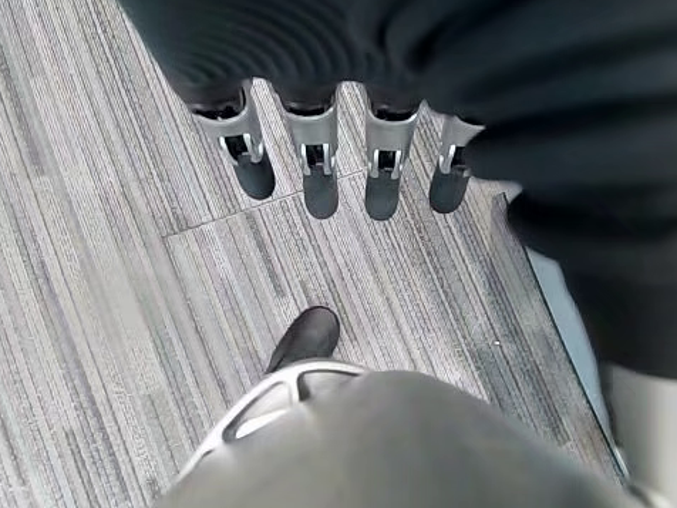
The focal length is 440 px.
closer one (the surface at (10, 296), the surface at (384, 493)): surface at (384, 493)
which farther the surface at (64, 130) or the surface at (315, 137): surface at (64, 130)
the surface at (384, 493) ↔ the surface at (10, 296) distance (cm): 66.7
